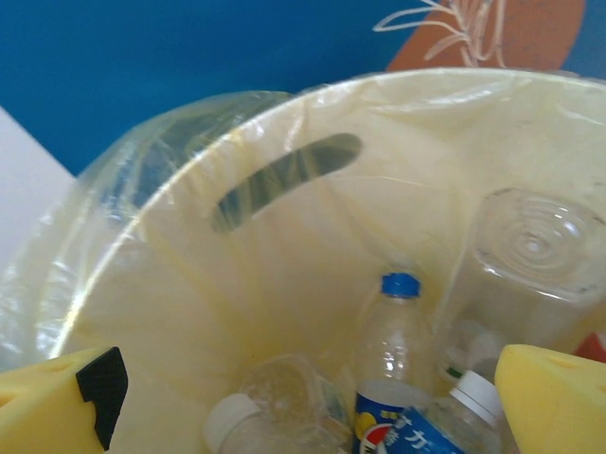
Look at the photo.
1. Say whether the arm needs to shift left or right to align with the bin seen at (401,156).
Right
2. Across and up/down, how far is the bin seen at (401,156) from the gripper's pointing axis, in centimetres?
4.8 cm to the right and 2.1 cm up
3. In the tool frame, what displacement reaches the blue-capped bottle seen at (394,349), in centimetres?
6.5 cm to the right, 13.1 cm down and 14.1 cm forward
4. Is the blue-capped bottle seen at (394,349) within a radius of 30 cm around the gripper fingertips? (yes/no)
Yes
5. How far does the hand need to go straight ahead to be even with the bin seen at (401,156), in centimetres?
12.1 cm
